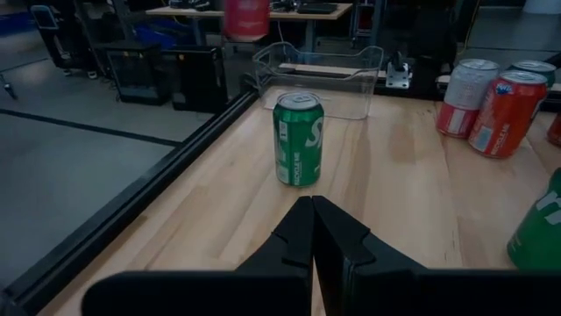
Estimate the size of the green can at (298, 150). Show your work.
Real size: about 12.6 cm
Edges: (298, 92), (298, 186)
Size in the image = 186 - 92 = 94 px
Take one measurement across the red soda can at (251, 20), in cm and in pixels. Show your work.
Real size: about 5.7 cm
Edges: (224, 20), (268, 20)
Size in the image = 268 - 224 = 44 px
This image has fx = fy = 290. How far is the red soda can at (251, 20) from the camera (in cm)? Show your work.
Distance = focal length * real size / size in the image = 290 * 5.7 / 44 = 37.6 cm
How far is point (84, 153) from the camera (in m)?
2.11
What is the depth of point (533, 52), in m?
3.21
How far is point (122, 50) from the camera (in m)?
2.62
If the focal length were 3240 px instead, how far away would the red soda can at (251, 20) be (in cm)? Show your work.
Distance = focal length * real size / size in the image = 3240 * 5.7 / 44 = 419.7 cm
